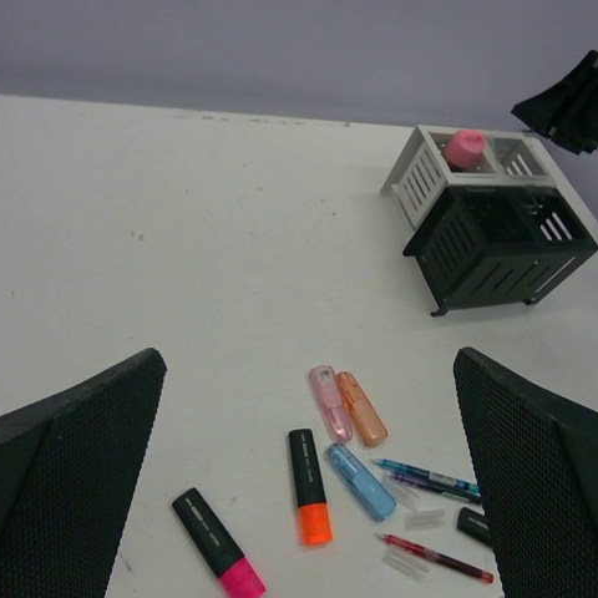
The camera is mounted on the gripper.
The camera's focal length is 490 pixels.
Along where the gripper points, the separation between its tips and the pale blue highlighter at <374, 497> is 89 mm.
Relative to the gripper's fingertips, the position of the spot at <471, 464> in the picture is lower.
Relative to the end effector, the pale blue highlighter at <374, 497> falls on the right.
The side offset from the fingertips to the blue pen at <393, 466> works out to 73 mm right.
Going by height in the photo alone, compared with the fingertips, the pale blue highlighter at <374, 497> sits lower.
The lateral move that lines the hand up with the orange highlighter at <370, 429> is 51 mm right.
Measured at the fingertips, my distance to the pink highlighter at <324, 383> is 373 mm.
